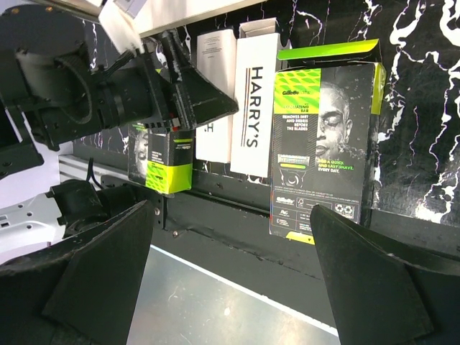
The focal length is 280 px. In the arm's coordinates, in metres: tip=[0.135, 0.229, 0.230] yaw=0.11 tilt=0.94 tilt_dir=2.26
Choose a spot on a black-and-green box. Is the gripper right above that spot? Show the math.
Black-and-green box: at (323, 144)
Spot straight below the gripper: (330, 177)
Offset right in the image ≈ -0.008 m
Offset up in the image ≈ 0.033 m
Image right, in the arm's axes = (cos(yaw), sin(yaw)) = (cos(0.11), sin(0.11)) = (0.994, 0.110)
Image up, in the arm's axes = (-sin(yaw), cos(yaw)) = (-0.110, 0.994)
Move = offset right × image right + offset up × image up = -0.008 × (0.994, 0.110) + 0.033 × (-0.110, 0.994) = (-0.012, 0.032) m
Goal = tip + move = (0.135, 0.229) + (-0.012, 0.032) = (0.123, 0.261) m
Length of the move = √((-0.012)² + 0.032²) = 0.034 m
Lined up (within 0.02 m)? 0.034 ≥ 0.02, so no
